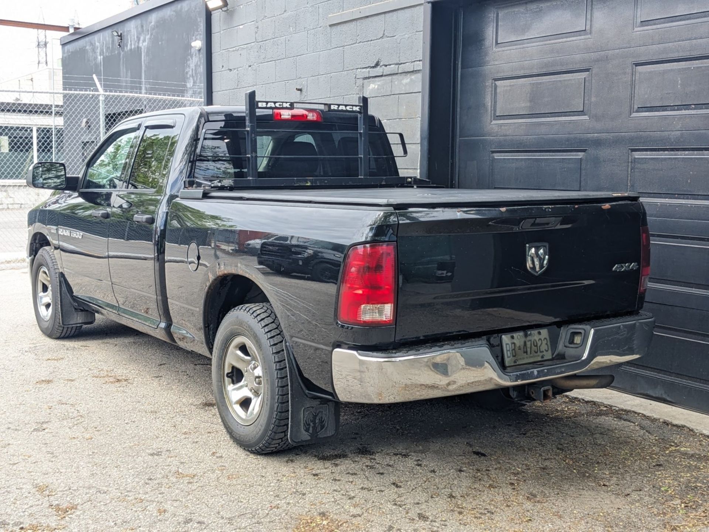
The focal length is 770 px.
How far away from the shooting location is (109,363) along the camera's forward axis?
605 cm

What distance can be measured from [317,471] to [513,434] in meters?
1.25

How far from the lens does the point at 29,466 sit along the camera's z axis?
13.1 ft

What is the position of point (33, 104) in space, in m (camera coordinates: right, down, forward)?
(-10.06, -5.04, 24.19)

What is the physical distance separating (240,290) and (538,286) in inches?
67.8

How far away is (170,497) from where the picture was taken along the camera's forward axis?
11.9 ft

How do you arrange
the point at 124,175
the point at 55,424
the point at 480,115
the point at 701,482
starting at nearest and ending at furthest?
the point at 701,482, the point at 55,424, the point at 124,175, the point at 480,115

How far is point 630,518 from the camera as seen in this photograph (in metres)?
3.42

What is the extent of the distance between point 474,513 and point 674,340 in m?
2.46

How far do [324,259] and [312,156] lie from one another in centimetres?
204

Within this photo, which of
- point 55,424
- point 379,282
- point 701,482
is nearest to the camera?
point 379,282

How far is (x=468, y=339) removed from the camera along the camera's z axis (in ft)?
11.5

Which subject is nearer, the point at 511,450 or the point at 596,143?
the point at 511,450

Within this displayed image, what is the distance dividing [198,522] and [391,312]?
1.24 m

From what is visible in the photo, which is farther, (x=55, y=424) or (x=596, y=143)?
(x=596, y=143)

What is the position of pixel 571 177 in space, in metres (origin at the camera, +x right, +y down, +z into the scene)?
(1.67, -0.68, 5.95)

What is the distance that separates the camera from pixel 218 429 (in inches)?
180

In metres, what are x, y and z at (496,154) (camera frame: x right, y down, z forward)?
(1.21, -0.95, 6.61)

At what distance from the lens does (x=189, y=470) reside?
3.95 metres

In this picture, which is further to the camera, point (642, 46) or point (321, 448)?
point (642, 46)

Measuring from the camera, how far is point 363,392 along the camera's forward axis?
3367 mm

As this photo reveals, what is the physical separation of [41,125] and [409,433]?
25377 millimetres

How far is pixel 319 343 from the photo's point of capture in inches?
138
